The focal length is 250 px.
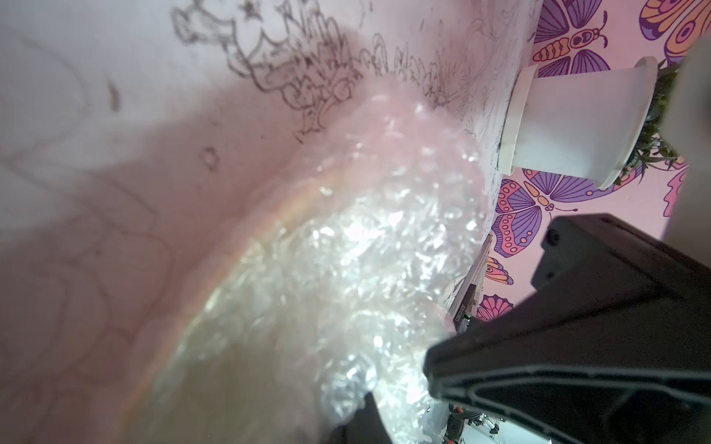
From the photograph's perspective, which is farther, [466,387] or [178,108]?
[466,387]

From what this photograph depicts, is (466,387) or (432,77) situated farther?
(432,77)

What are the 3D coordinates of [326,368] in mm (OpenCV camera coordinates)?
(-5, 36, 64)

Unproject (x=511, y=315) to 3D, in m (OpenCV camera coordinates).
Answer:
(0.063, 0.035, 0.095)

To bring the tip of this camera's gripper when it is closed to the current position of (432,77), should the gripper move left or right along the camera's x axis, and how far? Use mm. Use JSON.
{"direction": "right", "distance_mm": 42}

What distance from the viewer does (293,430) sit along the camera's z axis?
0.06m

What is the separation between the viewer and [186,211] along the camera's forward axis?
4.7cm

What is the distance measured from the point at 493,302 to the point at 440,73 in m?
0.71

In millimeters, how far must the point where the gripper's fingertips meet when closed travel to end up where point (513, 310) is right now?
67

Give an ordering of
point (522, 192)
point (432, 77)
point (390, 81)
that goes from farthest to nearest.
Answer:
point (522, 192), point (432, 77), point (390, 81)

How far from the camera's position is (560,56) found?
0.47 m

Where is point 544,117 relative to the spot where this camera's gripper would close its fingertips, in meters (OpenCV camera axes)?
(0.283, -0.184, 0.257)

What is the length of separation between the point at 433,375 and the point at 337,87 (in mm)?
100

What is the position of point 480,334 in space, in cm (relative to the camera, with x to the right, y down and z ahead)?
(5.1, 4.1, 9.4)

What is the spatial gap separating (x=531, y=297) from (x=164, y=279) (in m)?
0.12

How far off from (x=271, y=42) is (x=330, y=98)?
20mm

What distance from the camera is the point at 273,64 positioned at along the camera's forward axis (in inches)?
2.16

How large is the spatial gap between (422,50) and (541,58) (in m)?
0.57

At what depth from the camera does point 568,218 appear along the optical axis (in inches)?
4.87

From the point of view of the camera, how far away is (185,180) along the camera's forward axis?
0.05 metres

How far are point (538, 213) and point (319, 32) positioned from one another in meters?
0.67

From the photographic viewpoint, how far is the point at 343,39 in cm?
6.9

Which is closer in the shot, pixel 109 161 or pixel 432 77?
pixel 109 161

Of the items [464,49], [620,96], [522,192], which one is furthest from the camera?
[522,192]

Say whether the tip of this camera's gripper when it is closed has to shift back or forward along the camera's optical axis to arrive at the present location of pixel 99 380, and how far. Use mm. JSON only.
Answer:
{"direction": "back", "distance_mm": 54}

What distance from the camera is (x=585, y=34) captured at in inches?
17.51

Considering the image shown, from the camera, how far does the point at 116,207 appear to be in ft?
0.13
